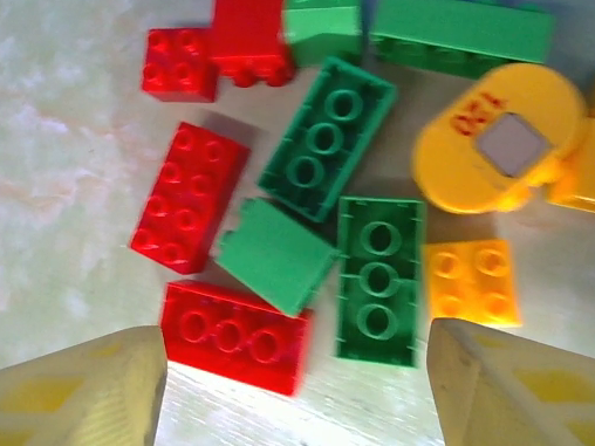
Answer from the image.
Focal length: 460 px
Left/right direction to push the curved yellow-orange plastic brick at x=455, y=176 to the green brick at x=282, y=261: left.
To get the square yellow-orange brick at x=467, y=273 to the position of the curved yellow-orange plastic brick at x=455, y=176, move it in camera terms 0.7 cm to the left, 3.7 cm up and 0.5 cm back.
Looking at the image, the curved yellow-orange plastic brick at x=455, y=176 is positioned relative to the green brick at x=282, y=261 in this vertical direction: up.
